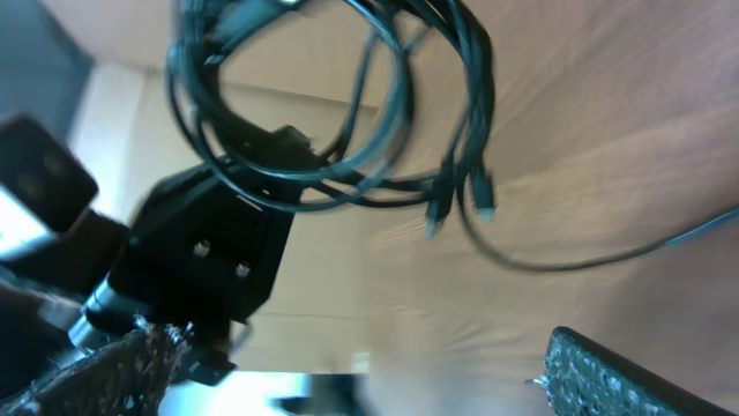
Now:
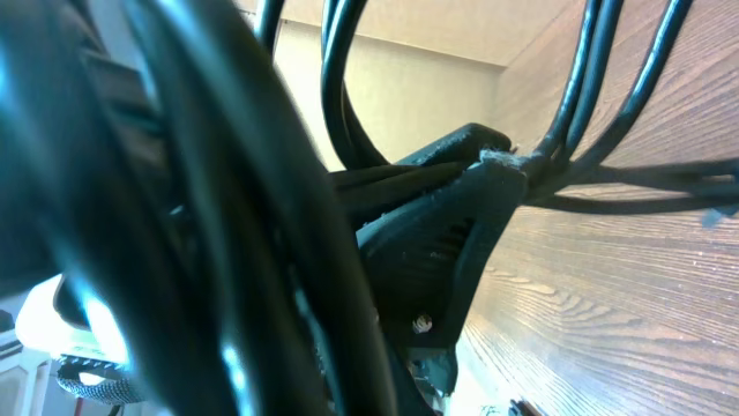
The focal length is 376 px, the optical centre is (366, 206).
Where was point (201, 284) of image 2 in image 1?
on the gripper
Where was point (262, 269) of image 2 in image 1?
on the gripper
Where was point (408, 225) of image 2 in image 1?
moved
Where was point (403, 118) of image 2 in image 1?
hidden
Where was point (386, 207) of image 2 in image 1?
moved
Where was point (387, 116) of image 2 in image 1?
hidden
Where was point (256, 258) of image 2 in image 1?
on the gripper
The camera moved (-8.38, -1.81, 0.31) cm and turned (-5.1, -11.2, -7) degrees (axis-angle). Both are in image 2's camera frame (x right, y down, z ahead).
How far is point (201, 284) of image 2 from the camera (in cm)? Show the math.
Match in image 1: it moves with the camera, so can't triangulate
Estimated depth ≈ 6.7 cm
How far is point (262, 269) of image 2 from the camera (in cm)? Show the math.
Match in image 1: it moves with the camera, so can't triangulate
Estimated depth ≈ 6.6 cm
